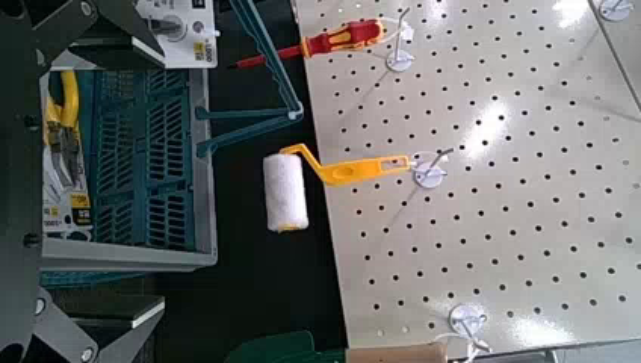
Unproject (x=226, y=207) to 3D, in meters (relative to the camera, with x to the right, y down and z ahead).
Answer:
(-0.137, 0.034, 0.466)

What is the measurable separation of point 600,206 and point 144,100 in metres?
0.553

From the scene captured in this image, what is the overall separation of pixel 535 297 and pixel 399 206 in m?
0.179

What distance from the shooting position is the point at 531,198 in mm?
389

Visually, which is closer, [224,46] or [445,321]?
[445,321]

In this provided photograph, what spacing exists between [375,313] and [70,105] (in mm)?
406

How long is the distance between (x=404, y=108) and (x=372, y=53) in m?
0.100

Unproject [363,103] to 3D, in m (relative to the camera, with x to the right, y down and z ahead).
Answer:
(0.058, -0.113, 0.460)

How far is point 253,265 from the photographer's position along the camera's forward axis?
43.8 centimetres

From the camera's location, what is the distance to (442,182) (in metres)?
0.412

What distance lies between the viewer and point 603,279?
0.356m

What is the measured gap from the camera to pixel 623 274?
0.354m

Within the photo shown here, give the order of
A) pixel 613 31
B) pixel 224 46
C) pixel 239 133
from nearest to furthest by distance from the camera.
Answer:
pixel 239 133 < pixel 613 31 < pixel 224 46

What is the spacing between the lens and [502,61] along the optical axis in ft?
1.441

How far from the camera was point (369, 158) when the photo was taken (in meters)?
0.438

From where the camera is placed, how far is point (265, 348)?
312mm

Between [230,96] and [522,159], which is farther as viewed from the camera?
[230,96]

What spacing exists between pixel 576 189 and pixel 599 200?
25 mm

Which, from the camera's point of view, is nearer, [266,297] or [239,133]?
[239,133]

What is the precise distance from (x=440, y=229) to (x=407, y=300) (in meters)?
0.094

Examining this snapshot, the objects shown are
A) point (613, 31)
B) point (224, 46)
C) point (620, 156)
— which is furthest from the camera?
point (224, 46)

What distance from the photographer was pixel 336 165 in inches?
13.83

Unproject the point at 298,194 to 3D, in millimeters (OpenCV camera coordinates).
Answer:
(-25, 11, 349)
